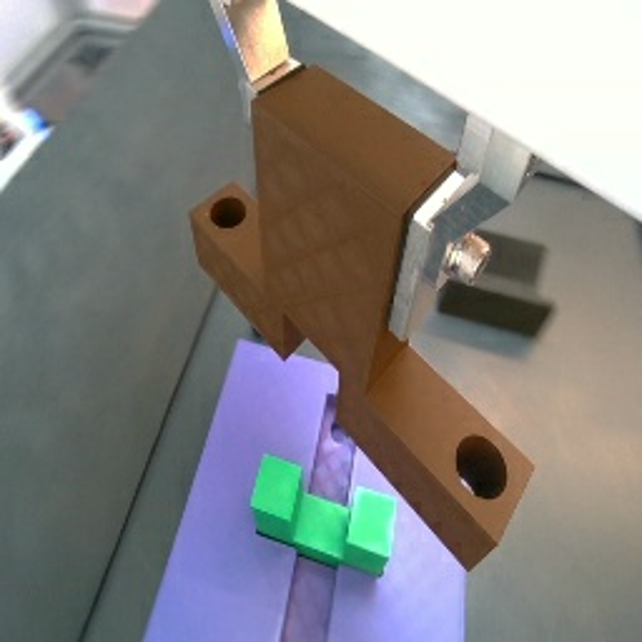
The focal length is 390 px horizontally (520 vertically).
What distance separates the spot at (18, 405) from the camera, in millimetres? Approximately 323 millimetres
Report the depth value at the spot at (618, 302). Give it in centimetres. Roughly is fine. Approximately 49 centimetres
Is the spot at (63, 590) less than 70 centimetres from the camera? Yes
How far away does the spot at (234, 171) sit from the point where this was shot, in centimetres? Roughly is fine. Approximately 55 centimetres
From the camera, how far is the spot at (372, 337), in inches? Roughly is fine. Approximately 6 inches
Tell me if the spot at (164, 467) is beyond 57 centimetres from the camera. No
